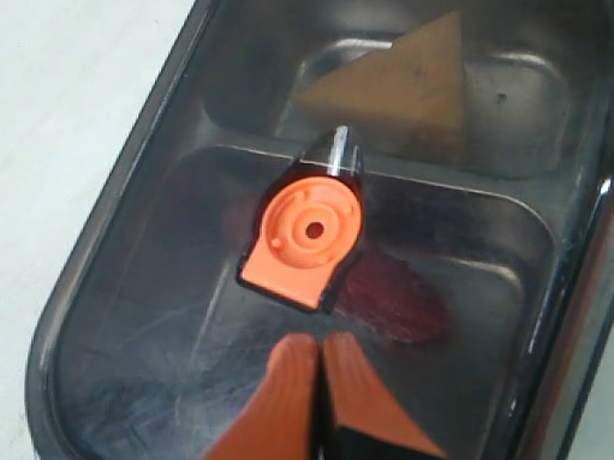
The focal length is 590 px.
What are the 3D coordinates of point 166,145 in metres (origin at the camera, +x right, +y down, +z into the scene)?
(-0.051, -0.030, 0.214)

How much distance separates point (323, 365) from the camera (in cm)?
10.1

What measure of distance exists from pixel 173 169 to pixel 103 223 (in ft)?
0.102

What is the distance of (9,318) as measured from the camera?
11.35 inches

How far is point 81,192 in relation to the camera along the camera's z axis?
0.298m

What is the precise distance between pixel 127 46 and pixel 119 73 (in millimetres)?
17

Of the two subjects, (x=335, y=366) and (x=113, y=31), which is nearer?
(x=335, y=366)

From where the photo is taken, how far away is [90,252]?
20.5 centimetres

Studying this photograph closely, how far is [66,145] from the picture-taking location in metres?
0.312

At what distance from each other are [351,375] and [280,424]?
0.018m

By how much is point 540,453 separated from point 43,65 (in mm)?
319

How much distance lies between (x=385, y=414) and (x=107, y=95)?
0.899 ft

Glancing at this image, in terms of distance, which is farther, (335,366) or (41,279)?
(41,279)

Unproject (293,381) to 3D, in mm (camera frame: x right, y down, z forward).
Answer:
(-2, 24, 95)

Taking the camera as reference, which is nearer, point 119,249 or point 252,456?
point 252,456

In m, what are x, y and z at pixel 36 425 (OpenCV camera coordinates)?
(-0.084, 0.061, 0.188)

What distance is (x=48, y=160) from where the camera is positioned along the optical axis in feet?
1.028

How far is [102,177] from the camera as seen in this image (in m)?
0.296

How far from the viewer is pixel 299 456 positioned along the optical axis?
0.245ft

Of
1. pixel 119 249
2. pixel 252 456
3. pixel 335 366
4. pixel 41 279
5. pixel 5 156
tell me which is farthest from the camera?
pixel 5 156

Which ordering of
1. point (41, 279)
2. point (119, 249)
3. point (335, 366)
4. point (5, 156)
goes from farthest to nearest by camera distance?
1. point (5, 156)
2. point (41, 279)
3. point (119, 249)
4. point (335, 366)

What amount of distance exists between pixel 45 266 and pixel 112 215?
0.348 ft

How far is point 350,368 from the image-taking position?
99 mm
